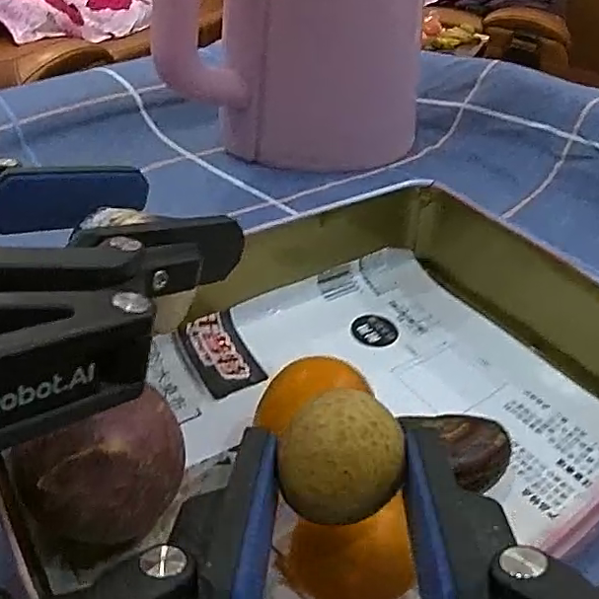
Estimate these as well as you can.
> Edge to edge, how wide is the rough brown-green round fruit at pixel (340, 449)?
About 0.024 meters, judging by the image.
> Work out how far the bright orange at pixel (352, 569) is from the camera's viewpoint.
It's 0.138 meters away.
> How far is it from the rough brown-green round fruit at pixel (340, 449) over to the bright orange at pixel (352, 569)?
~0.049 meters
